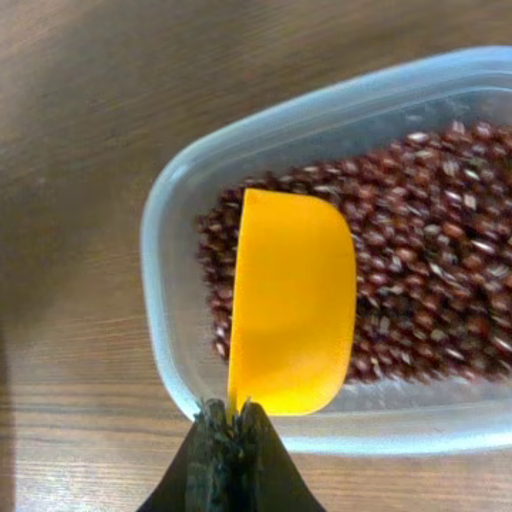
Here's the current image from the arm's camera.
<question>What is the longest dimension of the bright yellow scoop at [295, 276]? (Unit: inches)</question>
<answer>2.2 in.</answer>
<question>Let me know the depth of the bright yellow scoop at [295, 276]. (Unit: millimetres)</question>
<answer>111 mm.</answer>
